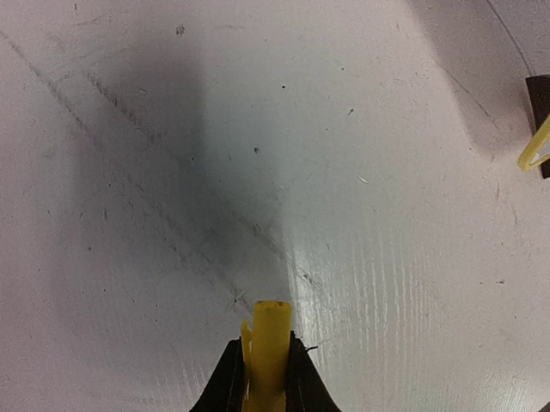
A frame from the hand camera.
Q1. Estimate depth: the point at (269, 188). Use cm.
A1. 11.7 centimetres.

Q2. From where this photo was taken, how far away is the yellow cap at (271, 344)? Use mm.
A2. 75 millimetres.

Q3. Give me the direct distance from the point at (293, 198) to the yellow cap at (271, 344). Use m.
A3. 0.060 metres.

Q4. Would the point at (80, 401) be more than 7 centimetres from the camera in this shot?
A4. Yes.

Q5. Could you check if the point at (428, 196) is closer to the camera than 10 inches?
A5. Yes.

